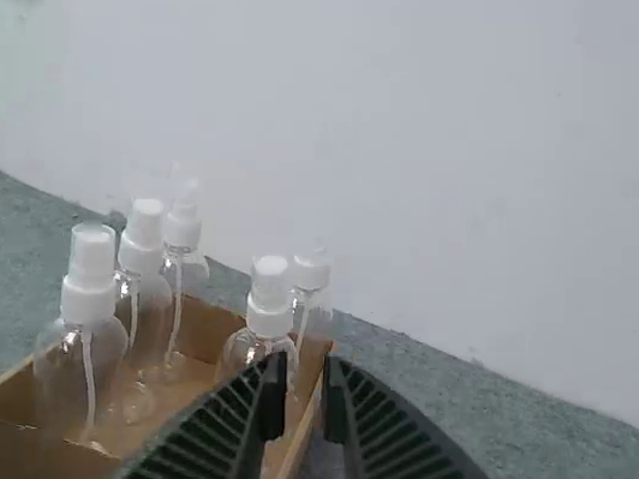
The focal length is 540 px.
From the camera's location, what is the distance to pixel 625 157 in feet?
1.524

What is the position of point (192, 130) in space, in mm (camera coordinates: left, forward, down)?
(143, 622, -124)

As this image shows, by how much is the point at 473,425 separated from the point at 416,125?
29.1cm

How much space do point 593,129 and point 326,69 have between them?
25.2cm

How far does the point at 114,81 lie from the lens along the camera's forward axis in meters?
0.646

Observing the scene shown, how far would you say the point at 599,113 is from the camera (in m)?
0.463

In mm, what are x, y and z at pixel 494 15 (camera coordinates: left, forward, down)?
(-151, 476, -194)

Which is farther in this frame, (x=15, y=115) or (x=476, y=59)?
(x=15, y=115)

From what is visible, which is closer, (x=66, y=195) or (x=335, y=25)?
(x=335, y=25)

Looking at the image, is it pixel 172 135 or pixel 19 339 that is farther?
pixel 172 135

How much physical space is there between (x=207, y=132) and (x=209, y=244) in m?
0.135

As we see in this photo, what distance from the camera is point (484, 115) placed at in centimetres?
50.0

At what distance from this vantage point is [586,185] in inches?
18.97

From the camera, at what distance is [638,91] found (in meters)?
0.448

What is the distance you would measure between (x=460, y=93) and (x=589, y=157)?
0.414 feet

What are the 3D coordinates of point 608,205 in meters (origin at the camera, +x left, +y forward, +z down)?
(-0.255, 0.479, -0.030)

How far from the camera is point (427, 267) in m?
0.562

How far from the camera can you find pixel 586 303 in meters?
0.510

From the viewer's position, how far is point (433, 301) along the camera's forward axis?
57.1 centimetres

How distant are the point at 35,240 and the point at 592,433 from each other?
63.0 centimetres

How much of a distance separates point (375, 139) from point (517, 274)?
0.192 m
